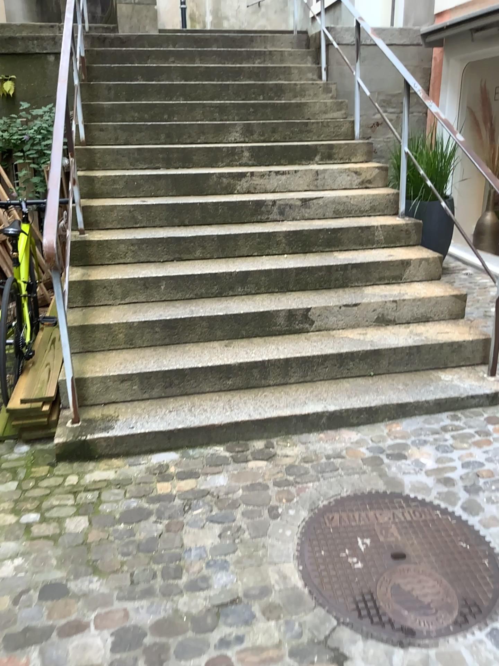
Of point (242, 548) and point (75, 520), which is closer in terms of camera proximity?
point (242, 548)

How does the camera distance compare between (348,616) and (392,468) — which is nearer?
(348,616)

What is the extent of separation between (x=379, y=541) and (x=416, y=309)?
5.36 feet

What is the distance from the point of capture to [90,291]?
10.8 feet

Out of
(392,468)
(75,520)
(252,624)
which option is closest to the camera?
(252,624)

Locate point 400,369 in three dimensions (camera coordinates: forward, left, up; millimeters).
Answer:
(3090, -848, -244)

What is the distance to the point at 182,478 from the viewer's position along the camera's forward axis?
243 cm

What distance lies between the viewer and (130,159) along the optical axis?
4.22 meters

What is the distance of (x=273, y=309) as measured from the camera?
3.32 meters

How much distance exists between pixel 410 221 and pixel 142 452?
101 inches

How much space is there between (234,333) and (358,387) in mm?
771

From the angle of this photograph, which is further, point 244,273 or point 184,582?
point 244,273

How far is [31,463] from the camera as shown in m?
2.53

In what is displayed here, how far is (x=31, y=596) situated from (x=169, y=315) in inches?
68.1

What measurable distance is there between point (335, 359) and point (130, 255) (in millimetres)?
1459

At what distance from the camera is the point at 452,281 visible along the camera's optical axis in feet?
11.7

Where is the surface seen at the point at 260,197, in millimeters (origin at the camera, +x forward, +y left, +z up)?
(4031, -84, 931)

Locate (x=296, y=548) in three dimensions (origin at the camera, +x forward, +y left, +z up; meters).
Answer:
(2.04, -0.18, -0.82)

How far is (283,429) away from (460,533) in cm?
96

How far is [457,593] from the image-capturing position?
1.86 meters

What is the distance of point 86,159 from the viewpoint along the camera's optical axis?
162 inches

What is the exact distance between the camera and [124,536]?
2.11 meters

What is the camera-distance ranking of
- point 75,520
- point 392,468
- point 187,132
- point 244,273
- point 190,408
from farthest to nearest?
point 187,132
point 244,273
point 190,408
point 392,468
point 75,520
